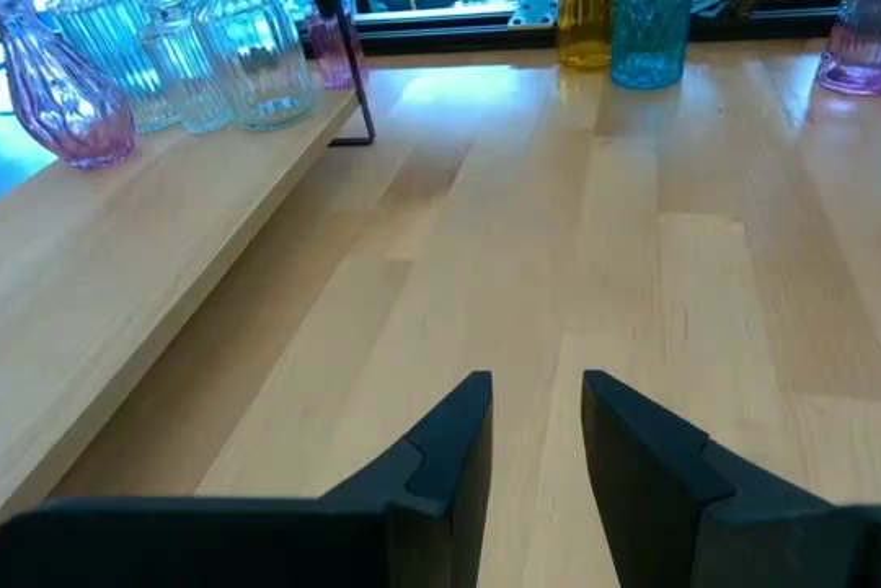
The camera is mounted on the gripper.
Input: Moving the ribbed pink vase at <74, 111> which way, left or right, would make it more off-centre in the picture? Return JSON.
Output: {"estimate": "left"}
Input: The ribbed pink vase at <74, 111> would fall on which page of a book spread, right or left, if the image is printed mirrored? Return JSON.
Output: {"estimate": "right"}
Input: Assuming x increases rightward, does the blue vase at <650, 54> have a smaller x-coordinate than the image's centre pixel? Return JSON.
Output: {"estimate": "no"}
